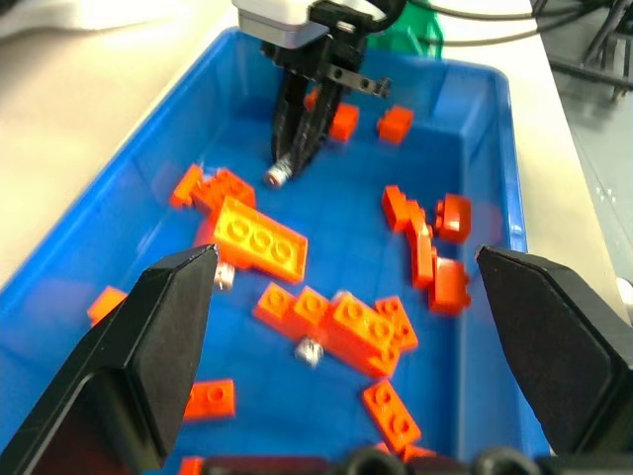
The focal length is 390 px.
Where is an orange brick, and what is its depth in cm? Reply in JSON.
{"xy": [394, 421], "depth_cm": 18.3}
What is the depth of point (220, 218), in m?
0.216
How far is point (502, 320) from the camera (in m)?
0.088
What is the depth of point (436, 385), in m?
0.205
